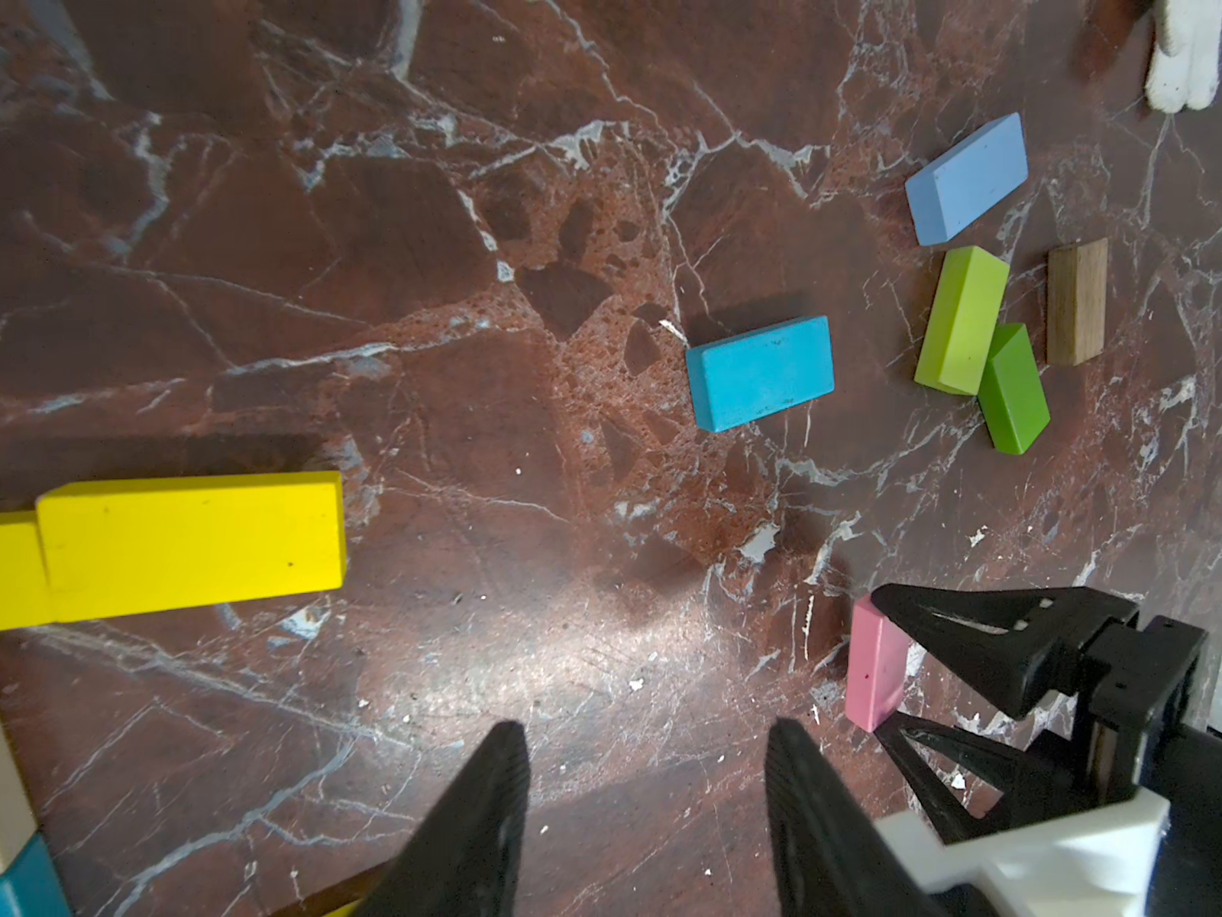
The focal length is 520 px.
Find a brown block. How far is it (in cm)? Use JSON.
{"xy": [1075, 262], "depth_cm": 27.4}
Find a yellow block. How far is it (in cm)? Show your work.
Pixel: (174, 542)
Edges: (186, 478), (202, 604)
Size in pixels = sqrt((202 - 186)**2 + (604 - 478)**2) = 127 px
Physical size ~ 3.1 cm
Depth = focal length * physical size / size in pixels = 520 * 3.1 / 127 = 12.7 cm
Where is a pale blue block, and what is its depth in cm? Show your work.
Pixel: (979, 173)
Edges: (914, 220), (1023, 141)
Size in pixels = sqrt((1023 - 914)**2 + (220 - 141)**2) = 135 px
Physical size ~ 6.4 cm
Depth = focal length * physical size / size in pixels = 520 * 6.4 / 135 = 24.7 cm
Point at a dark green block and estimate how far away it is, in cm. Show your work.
Pixel: (1014, 406)
Edges: (994, 333), (1026, 450)
Size in pixels = sqrt((1026 - 994)**2 + (450 - 333)**2) = 121 px
Physical size ~ 6.5 cm
Depth = focal length * physical size / size in pixels = 520 * 6.5 / 121 = 27.9 cm
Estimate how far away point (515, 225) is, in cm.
16.6
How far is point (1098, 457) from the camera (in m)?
0.343
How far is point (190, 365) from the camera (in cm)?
13.8
